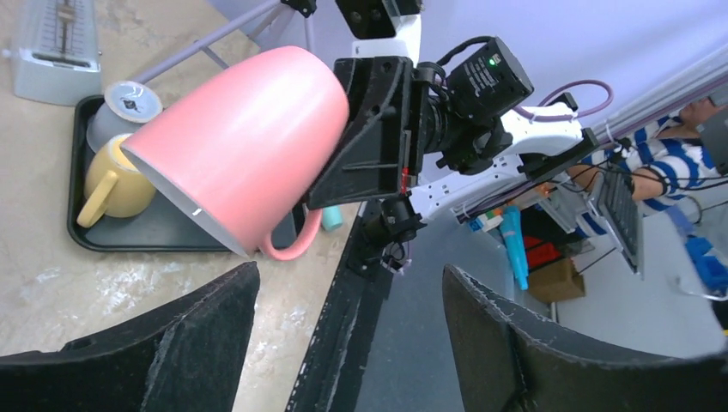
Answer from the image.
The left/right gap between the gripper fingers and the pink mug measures 5.6cm left.
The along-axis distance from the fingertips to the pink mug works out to 5.1cm.
